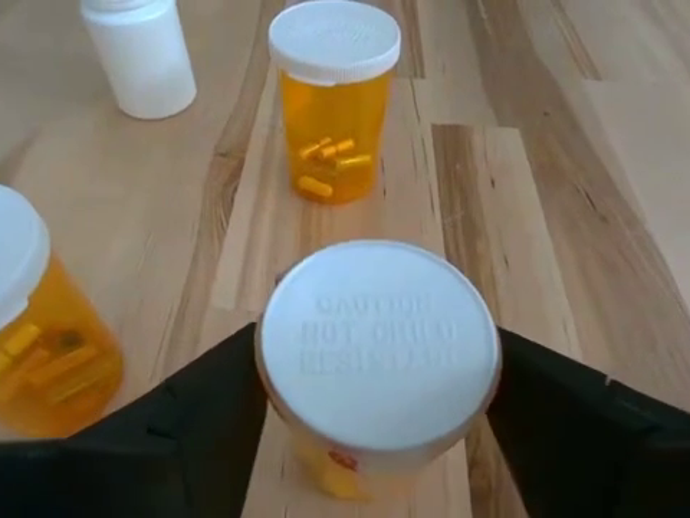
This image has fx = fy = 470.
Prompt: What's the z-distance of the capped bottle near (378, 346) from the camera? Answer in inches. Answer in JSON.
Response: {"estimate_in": 3.5}

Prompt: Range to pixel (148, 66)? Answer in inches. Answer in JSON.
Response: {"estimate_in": 8.3}

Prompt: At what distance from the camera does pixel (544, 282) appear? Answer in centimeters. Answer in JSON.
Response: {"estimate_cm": 17.9}

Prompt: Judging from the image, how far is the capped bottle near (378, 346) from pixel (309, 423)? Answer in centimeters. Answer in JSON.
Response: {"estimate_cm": 1.9}

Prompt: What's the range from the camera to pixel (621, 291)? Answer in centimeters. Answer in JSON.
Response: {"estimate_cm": 17.7}

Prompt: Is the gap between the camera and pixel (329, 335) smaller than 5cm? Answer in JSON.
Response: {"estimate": false}

